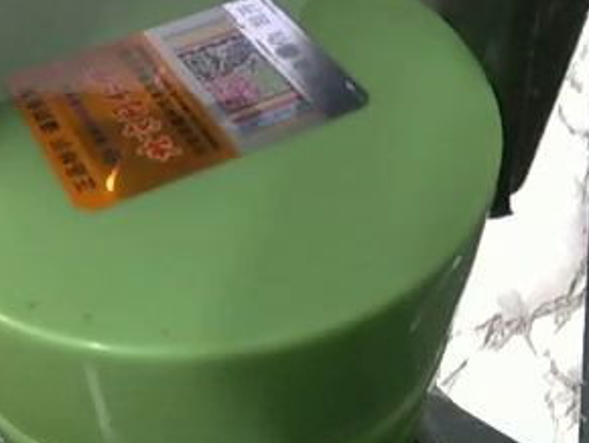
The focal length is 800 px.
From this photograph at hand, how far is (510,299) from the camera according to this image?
0.359 metres

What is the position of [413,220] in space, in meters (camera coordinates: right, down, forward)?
(0.009, 0.000, 0.058)

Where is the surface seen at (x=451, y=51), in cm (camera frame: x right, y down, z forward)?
(1.4, -1.5, 7.0)

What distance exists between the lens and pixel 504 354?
345 mm

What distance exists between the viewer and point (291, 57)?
0.068 metres

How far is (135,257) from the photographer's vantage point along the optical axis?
5.4 centimetres

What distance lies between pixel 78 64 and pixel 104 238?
0.019 meters

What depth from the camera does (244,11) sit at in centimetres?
7.2

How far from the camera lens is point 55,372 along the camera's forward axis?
0.053 metres

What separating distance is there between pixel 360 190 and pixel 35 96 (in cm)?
2.7

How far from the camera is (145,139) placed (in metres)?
0.061

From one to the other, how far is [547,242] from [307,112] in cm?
33.1

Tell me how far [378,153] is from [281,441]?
0.076 ft

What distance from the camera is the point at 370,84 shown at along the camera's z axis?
0.066m

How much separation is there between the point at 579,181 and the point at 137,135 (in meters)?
0.362

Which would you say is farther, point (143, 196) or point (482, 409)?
point (482, 409)

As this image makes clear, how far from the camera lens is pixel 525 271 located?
14.44 inches

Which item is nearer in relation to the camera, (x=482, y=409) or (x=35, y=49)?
(x=35, y=49)

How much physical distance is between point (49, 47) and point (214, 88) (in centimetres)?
1.5

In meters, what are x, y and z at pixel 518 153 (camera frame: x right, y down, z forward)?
(0.021, -0.006, 0.076)
